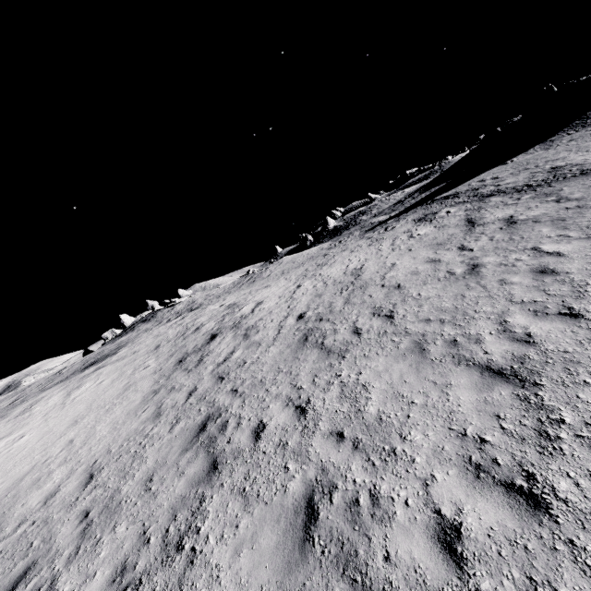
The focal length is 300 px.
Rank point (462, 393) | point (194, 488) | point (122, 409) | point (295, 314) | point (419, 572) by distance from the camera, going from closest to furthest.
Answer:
point (419, 572), point (462, 393), point (194, 488), point (122, 409), point (295, 314)

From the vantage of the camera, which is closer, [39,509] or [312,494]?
[312,494]

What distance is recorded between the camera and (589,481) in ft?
11.1

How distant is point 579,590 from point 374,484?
2.24m

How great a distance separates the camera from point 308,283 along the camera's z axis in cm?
1759

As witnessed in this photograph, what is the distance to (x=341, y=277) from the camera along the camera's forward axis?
1541 cm

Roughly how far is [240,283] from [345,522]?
33391mm

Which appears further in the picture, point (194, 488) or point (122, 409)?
point (122, 409)

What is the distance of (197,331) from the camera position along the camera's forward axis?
17516 mm

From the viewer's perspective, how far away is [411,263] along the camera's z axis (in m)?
12.6

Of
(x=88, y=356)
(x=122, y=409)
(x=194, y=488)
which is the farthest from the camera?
(x=88, y=356)

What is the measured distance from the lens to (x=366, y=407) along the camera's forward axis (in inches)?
235

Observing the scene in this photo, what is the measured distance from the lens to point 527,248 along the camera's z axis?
30.2 feet

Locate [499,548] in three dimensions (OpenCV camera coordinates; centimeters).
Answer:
(221, 274, 321)

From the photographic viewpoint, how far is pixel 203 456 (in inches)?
261

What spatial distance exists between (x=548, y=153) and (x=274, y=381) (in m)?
25.2

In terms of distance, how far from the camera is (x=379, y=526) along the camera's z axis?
3891mm

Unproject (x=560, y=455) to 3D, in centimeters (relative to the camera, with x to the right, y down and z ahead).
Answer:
(337, 204, 375)

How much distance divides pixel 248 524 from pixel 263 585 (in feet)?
3.09

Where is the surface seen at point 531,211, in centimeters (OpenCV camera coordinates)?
(966, -346, 1209)

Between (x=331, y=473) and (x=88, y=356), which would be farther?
(x=88, y=356)

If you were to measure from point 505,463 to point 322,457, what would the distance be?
276 cm

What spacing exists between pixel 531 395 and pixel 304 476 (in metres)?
3.92
